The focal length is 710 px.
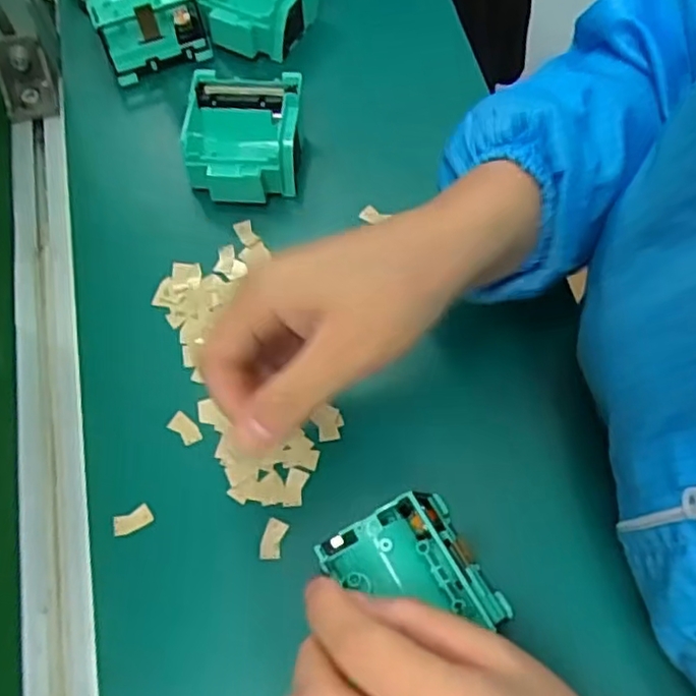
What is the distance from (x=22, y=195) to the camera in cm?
48.1

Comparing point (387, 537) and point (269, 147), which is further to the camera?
point (269, 147)

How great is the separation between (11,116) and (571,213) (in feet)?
1.29

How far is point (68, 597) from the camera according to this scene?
36.8 cm

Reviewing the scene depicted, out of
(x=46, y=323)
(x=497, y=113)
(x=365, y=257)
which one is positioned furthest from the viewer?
(x=46, y=323)

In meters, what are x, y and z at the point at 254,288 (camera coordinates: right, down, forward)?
(-0.038, -0.024, 0.288)

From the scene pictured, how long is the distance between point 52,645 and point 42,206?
27.8 cm

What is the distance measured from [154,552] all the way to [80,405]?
9.7 centimetres

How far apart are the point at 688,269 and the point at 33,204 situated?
406 millimetres

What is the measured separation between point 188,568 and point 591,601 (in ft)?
0.69

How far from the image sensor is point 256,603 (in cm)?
36.9

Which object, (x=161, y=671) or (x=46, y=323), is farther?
(x=46, y=323)

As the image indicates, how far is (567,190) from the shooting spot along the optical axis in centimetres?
30.8

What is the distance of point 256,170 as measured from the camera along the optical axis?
44.0cm

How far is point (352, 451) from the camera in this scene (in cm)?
39.8

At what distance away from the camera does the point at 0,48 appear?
0.48 meters

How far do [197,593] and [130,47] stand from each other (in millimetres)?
363

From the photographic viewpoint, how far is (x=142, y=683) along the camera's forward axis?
355 mm

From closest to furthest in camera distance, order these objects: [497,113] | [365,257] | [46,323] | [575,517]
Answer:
[365,257], [497,113], [575,517], [46,323]

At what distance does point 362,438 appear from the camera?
0.40 m

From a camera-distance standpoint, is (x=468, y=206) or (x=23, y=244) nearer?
(x=468, y=206)

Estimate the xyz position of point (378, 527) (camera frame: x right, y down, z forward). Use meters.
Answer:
(0.014, 0.085, 0.338)

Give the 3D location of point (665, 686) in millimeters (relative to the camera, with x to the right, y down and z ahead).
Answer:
(154, 164, 346)
